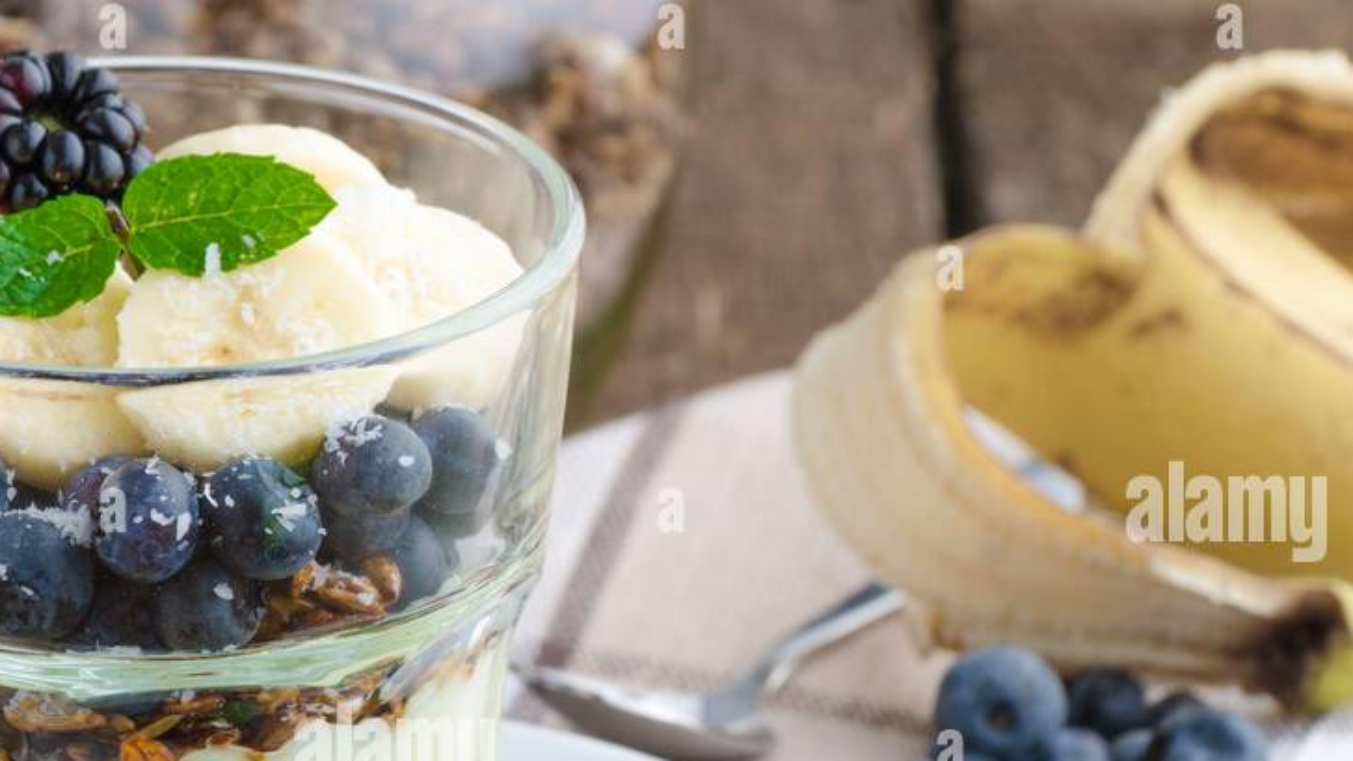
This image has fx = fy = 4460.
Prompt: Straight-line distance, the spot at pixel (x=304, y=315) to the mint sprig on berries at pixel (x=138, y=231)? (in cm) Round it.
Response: 2

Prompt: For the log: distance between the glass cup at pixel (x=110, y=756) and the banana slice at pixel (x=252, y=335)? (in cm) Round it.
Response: 5

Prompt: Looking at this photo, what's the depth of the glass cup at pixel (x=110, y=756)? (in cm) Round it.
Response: 49

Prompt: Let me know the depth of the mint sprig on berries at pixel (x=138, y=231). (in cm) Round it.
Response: 48

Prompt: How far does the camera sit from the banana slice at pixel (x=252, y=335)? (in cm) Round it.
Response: 48

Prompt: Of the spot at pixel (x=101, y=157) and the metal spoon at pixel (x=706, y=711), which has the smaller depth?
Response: spot at pixel (x=101, y=157)

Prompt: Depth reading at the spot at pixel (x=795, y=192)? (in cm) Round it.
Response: 84

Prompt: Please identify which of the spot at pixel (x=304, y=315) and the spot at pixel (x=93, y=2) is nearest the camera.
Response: spot at pixel (x=304, y=315)

